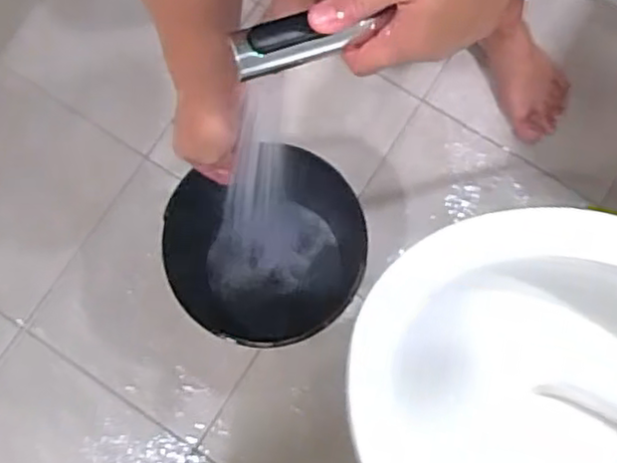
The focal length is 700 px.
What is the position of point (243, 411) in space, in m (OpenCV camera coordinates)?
(-0.091, 0.248, 0.974)

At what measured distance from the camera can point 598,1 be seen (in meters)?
1.038

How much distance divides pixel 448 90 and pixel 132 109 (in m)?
0.477

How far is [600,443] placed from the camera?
2.532 feet

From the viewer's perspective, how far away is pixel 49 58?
107.9cm

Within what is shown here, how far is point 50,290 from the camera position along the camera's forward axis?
39.52 inches

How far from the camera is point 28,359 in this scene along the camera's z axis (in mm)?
977

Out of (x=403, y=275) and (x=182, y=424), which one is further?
(x=182, y=424)

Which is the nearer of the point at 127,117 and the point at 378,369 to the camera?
the point at 378,369

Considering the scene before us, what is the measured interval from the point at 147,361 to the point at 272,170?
323 mm

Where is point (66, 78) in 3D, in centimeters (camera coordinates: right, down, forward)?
(-38.1, -24.1, 107.6)

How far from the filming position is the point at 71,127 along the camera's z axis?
1.066 m

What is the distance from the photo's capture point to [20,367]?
974mm

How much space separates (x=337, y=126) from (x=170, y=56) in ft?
1.950

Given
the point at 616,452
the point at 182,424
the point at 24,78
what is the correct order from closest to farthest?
1. the point at 616,452
2. the point at 182,424
3. the point at 24,78

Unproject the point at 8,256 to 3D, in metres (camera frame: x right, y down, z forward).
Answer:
(-0.441, 0.036, 1.017)

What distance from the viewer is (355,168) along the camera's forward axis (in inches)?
39.97

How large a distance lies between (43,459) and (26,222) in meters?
0.338

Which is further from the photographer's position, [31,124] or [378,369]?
[31,124]

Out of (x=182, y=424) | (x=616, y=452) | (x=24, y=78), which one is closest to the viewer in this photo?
(x=616, y=452)

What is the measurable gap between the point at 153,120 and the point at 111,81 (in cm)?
10.5

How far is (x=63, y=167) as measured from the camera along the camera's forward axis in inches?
41.60

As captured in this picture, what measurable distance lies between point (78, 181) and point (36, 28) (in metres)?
0.262
